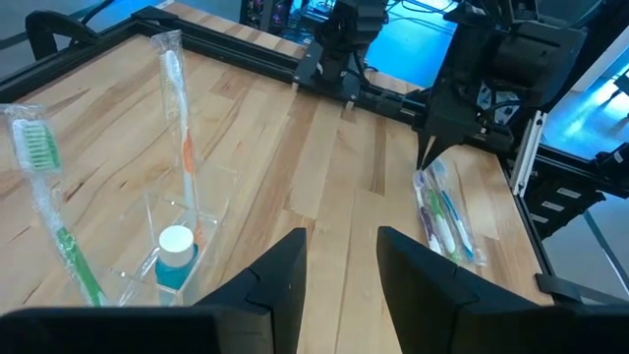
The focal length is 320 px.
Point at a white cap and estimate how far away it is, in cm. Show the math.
Location: (175, 236)
Opposite edges: (176, 225), (176, 266)
Apparent size = 266 - 225 = 41 px
Real size ≈ 2.9 cm
Depth = focal length × real size / apparent size = 320 × 2.9 / 41 = 22.6 cm
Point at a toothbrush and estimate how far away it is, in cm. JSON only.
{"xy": [35, 146], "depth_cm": 16.9}
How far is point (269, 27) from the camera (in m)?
1.809
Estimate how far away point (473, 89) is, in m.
0.389
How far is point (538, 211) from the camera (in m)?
0.676
